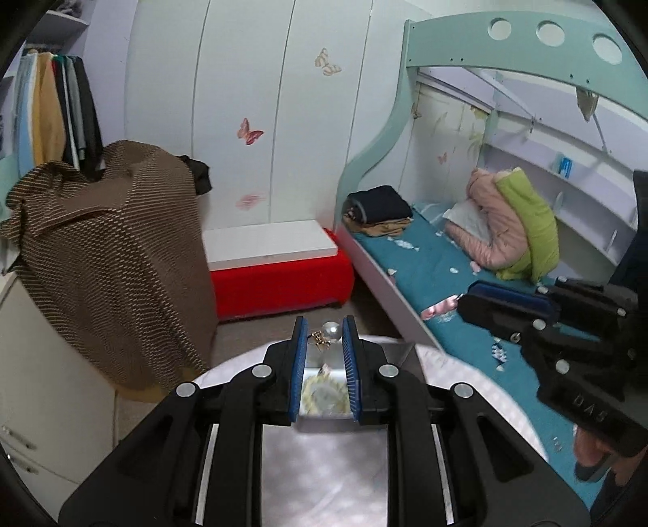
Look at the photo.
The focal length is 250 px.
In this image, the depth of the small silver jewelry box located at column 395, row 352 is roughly 12 inches.
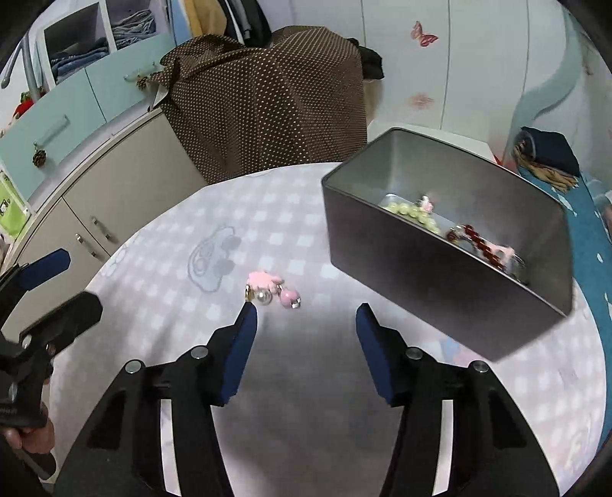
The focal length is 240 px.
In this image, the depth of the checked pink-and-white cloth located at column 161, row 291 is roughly 7 inches.
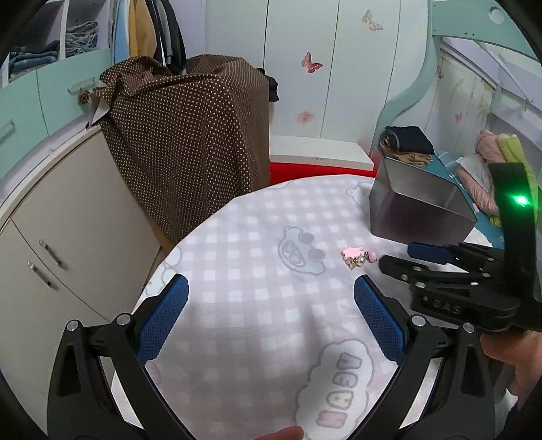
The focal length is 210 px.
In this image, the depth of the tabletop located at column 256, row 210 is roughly 10 inches.
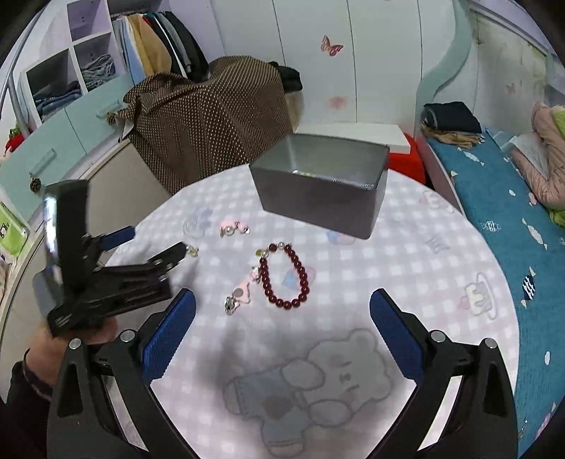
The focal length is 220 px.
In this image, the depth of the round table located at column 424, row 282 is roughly 7 inches.
